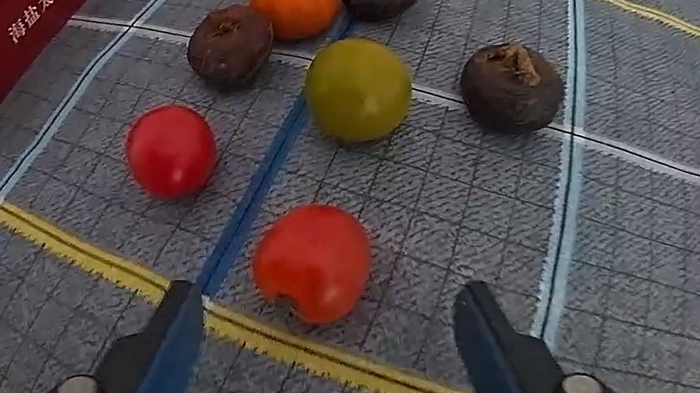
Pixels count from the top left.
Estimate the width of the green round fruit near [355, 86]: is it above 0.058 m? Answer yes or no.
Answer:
No
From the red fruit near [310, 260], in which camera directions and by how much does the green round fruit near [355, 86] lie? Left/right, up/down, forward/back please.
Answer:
Right: 0.013 m / up: 0.050 m / forward: 0.032 m
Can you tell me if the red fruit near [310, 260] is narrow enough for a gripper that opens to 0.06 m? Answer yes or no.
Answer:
Yes
